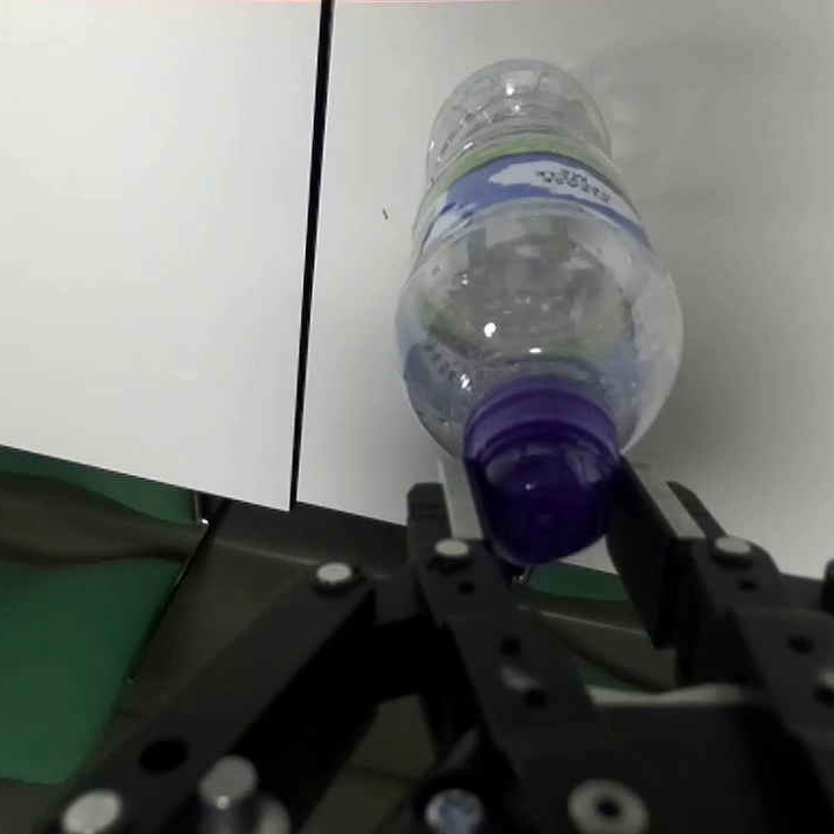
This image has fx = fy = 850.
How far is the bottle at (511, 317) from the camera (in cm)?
19.4
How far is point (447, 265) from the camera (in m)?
0.194
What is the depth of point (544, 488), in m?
0.158
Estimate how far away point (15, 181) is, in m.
0.451
